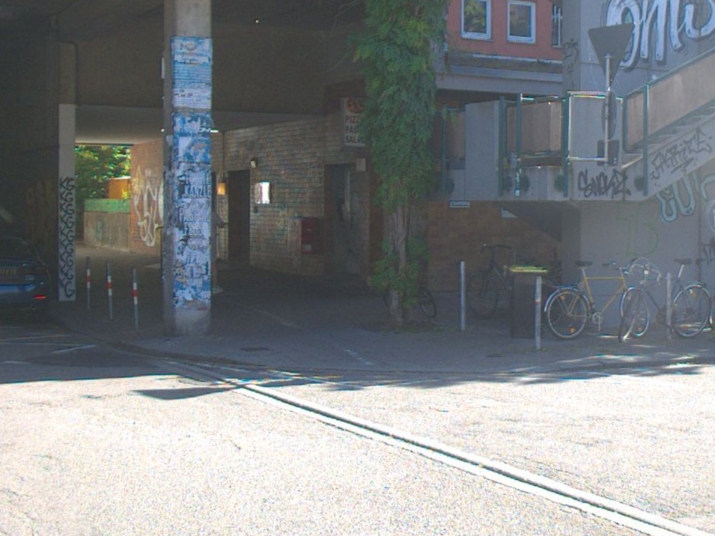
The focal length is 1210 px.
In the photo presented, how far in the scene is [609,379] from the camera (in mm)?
12461

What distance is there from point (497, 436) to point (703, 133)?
28.0 ft

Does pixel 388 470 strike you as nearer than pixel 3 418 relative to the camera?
Yes

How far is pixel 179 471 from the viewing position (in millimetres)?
8335

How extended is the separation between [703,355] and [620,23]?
530 centimetres

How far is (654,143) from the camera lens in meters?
17.6

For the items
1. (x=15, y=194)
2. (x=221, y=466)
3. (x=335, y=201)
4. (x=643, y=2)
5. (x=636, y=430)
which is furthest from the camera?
(x=15, y=194)

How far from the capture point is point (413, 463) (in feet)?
27.0

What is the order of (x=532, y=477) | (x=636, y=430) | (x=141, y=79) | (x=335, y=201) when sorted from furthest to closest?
1. (x=335, y=201)
2. (x=141, y=79)
3. (x=636, y=430)
4. (x=532, y=477)

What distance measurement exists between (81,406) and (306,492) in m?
4.55

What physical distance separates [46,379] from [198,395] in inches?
85.1

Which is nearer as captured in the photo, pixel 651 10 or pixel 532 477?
pixel 532 477

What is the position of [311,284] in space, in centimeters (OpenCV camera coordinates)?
(-90, 31, 2477)

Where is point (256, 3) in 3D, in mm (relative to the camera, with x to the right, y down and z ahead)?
(-1743, -4377, 21202)

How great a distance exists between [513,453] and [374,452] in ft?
3.33

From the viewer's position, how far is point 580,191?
15376mm

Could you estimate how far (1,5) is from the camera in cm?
2127

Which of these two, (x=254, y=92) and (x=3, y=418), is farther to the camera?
(x=254, y=92)

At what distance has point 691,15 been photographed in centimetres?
1795

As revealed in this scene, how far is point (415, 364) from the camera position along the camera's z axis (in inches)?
571

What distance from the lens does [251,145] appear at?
29430 millimetres

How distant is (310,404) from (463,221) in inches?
431

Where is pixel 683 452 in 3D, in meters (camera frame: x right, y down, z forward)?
(2.27, 1.24, 8.32)
